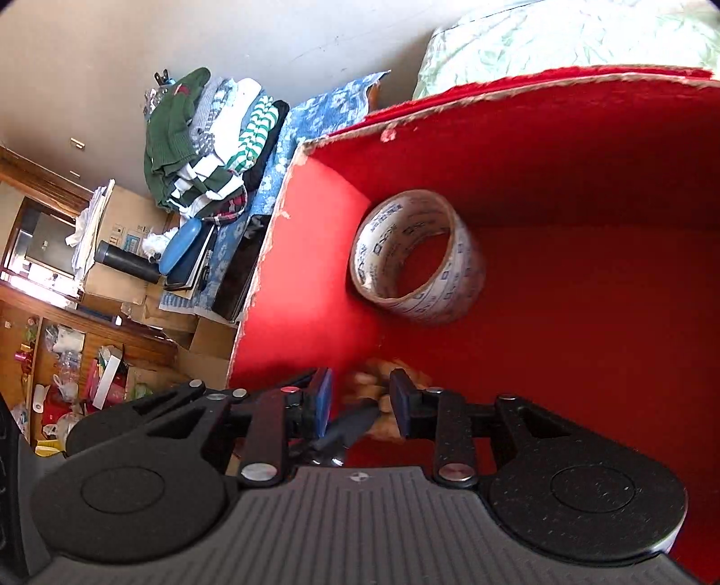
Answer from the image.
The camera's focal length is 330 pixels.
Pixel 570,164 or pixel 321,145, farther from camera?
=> Pixel 321,145 is further away.
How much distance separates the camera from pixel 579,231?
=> 19.6 cm from the camera.
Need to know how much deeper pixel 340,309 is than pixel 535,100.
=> Looks like 11.9 cm.
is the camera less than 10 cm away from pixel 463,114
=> No.
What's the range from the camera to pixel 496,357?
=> The depth is 21.1 cm.
